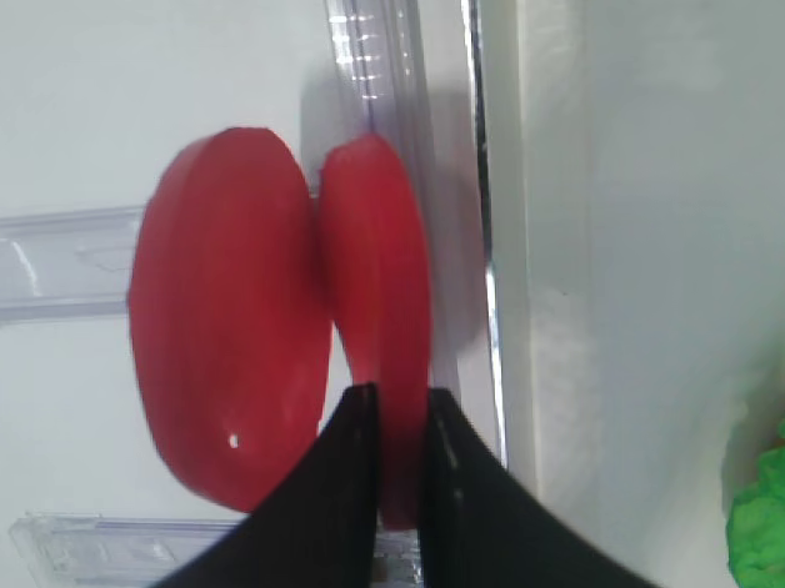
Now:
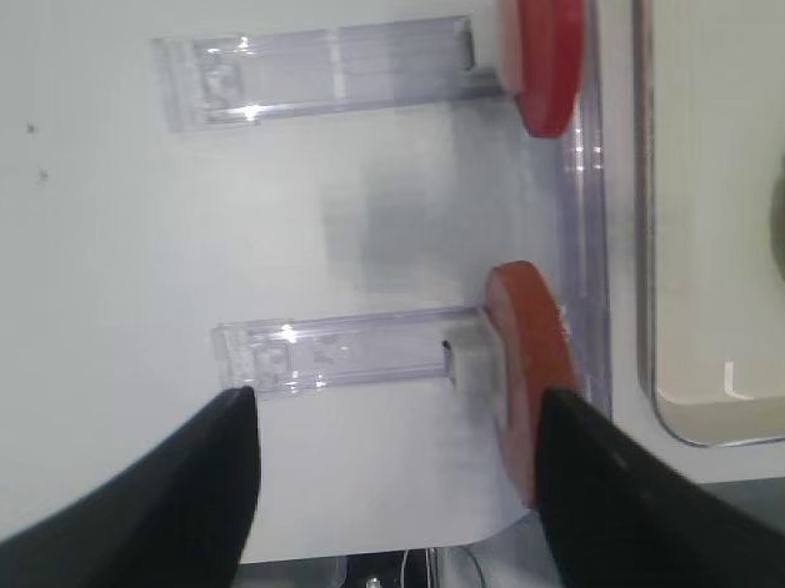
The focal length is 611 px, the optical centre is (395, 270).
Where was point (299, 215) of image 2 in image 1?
[80, 419]
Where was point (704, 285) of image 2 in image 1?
[621, 539]
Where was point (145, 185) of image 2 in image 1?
out of view
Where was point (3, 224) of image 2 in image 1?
out of view
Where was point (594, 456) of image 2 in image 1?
on the gripper
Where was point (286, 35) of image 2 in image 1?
[7, 220]
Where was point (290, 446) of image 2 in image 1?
out of view
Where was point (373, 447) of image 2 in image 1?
out of view
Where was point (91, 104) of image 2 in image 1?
out of view
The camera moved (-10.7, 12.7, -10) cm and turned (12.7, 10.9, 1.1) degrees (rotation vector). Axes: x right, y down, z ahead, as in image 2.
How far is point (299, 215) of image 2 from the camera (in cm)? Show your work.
Match in image 1: (80, 419)
Lens distortion: small
Corrected for the turn = (80, 419) rotated by (-12.7, -10.9, -1.1) degrees = (-121, 616)
Disparity in x = -121 - 299 = -420 px
Pixels from centre = -121 - 395 = -516 px
Depth = (focal length * move right - pixels from centre * move ahead) / disparity = (611 * (-10.7) - (-516) * (-10)) / (-420) = (-6537.7 - 5160) / (-420) = -11697.7 / (-420) = 27.9 cm
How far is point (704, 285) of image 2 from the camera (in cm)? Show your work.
Match in image 1: (621, 539)
Lens distortion: small
Corrected for the turn = (621, 539) rotated by (-12.7, -10.9, -1.1) degrees = (523, 696)
Disparity in y = 696 - 285 = 411 px
Pixels from centre = 696 - 270 = 426 px
Depth = (focal length * move down - pixels from centre * move ahead) / disparity = (611 * 12.7 - 426 * (-10)) / 411 = (7759.7 - (-4260)) / 411 = 12019.7 / 411 = 29.2 cm
